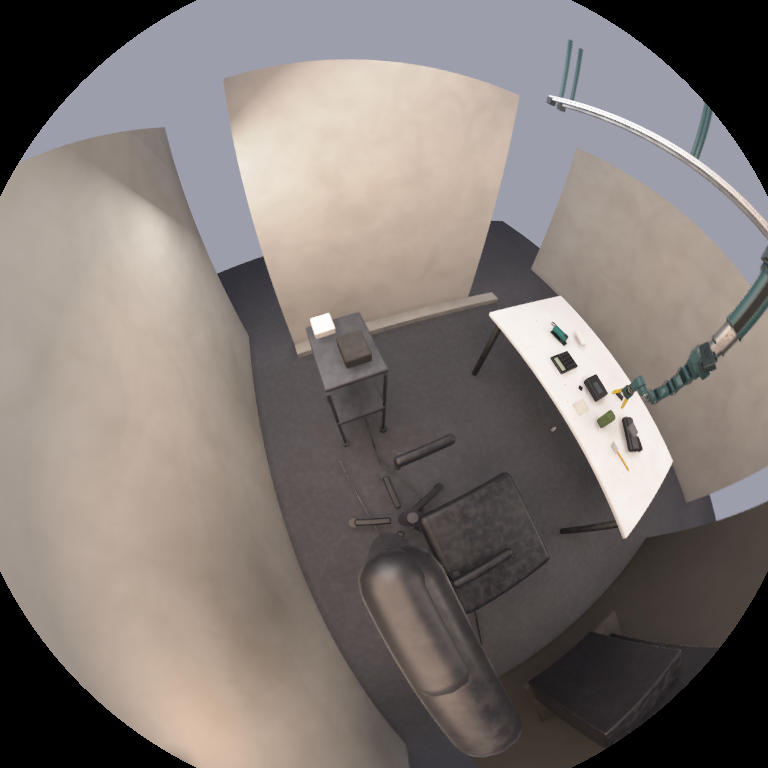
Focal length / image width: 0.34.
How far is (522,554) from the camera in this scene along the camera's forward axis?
0.985 m

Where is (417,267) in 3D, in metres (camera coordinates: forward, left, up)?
(2.222, -0.312, 1.086)

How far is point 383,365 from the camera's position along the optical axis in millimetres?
1305

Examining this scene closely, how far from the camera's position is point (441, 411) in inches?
84.93

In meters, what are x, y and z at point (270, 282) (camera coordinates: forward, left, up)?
(3.078, 1.540, 1.377)

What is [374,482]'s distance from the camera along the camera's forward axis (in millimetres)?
1841

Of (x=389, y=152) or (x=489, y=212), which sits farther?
(x=489, y=212)

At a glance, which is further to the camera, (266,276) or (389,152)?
(266,276)

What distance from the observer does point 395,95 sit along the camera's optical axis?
0.857m

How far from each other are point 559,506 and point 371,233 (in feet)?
9.006

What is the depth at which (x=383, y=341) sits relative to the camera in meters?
2.541

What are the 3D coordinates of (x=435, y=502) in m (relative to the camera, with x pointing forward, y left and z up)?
(1.764, -0.386, -0.887)

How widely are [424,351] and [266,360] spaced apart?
158.3 centimetres

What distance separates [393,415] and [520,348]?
44.68 inches

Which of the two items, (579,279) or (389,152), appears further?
(579,279)

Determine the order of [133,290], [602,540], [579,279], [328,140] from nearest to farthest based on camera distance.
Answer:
[133,290] → [328,140] → [602,540] → [579,279]

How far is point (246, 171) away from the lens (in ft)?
3.287

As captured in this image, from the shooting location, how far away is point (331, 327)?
1.383 meters

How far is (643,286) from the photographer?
1767 millimetres

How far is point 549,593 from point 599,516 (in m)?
0.870

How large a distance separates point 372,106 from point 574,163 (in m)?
2.936

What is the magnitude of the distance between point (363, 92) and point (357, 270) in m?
1.434

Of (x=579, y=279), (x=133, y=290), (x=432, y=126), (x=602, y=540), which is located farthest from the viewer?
(x=579, y=279)
